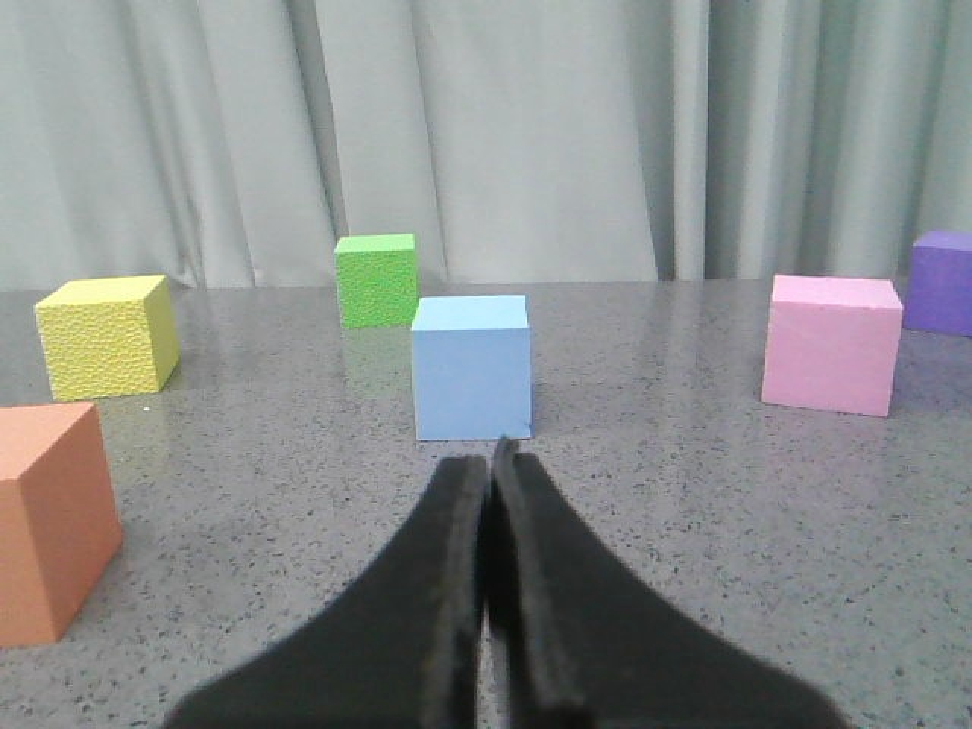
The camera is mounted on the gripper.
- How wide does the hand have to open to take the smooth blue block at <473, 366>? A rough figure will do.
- Around 6 cm
